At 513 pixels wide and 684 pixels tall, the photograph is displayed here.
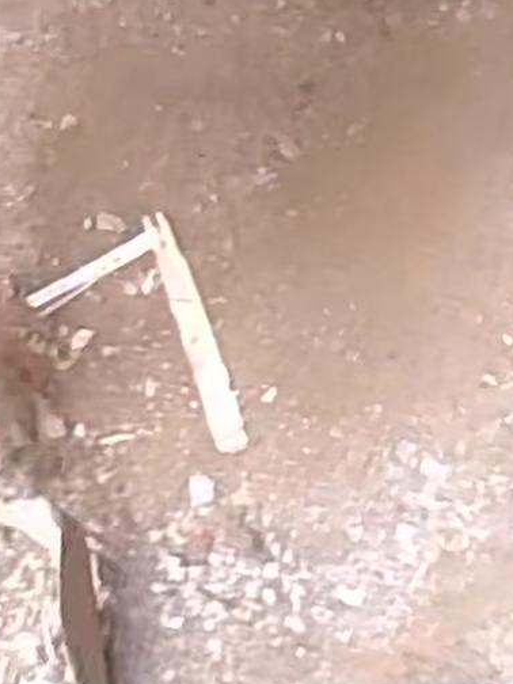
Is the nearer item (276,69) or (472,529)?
(472,529)

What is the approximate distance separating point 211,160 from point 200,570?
25.1 centimetres

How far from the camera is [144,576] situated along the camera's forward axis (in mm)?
645

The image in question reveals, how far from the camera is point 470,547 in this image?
636 mm

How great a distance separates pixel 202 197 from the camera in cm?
67.3

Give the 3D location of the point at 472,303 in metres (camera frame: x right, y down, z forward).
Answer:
(0.132, -0.024, 0.663)

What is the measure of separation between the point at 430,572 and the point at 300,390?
0.13m

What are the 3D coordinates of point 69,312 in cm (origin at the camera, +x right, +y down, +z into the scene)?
(-11.4, -1.8, 66.1)

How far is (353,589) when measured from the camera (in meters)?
0.64

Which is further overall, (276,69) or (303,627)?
(276,69)

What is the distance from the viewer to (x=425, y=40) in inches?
28.27

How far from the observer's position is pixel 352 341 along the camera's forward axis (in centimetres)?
65.5

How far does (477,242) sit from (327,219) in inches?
3.73

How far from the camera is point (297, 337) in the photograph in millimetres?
656

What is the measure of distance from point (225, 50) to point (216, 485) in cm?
28.5

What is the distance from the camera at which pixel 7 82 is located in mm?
698

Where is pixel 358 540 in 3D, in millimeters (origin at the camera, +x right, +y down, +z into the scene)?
(59, 115, 639)

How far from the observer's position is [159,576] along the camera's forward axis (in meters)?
0.64

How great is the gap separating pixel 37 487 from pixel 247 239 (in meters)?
0.20

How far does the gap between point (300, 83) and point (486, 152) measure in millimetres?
129
